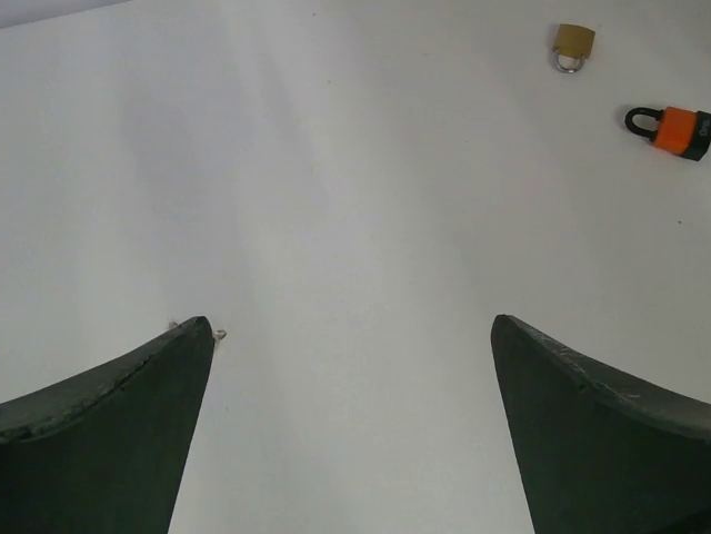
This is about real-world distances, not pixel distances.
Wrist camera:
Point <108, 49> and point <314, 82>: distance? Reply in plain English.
Somewhere around 22.7 cm.
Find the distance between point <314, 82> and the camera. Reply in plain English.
48.1 cm.
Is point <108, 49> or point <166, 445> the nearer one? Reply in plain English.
Going with point <166, 445>.
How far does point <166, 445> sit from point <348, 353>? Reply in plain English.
About 26.9 cm.
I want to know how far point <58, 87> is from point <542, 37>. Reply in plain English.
It's about 50.4 cm.
